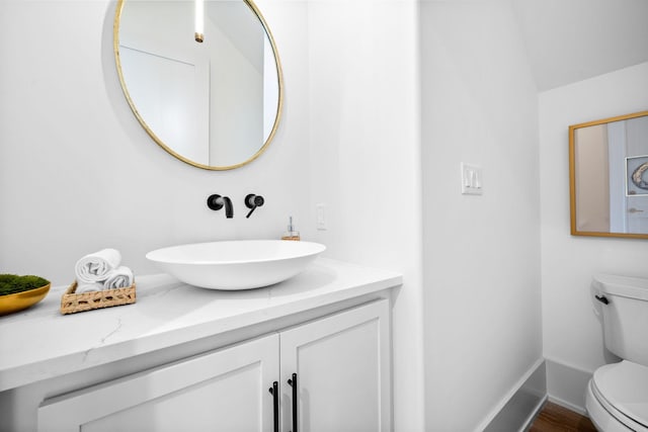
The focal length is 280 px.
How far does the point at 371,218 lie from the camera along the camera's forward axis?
104 centimetres

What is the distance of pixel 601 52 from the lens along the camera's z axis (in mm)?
1358

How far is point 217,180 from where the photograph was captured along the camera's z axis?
1.09m

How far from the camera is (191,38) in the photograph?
1.04 m

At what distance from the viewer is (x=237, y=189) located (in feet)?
3.74

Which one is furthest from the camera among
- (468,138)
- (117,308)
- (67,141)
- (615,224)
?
(615,224)

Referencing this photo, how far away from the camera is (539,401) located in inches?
60.5

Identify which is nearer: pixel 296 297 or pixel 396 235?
pixel 296 297

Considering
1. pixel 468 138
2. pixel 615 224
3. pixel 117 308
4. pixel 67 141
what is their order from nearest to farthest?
pixel 117 308
pixel 67 141
pixel 468 138
pixel 615 224

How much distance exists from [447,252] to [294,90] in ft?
3.24

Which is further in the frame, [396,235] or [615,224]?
[615,224]

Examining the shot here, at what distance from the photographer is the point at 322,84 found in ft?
4.24

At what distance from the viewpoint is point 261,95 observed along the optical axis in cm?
122

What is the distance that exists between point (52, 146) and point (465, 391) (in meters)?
1.60

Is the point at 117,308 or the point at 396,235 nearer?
the point at 117,308

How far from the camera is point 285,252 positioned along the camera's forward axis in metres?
1.02

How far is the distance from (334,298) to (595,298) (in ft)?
5.02

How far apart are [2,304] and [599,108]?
2.36 m

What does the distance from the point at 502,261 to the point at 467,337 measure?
44 cm

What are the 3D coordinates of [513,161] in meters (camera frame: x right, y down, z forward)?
(0.96, -0.28, 1.40)

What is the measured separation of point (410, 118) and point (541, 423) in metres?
1.71

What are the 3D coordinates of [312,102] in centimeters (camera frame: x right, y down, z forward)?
(-6, -55, 136)

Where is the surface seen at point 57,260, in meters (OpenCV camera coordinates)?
(-0.77, 0.13, 0.80)
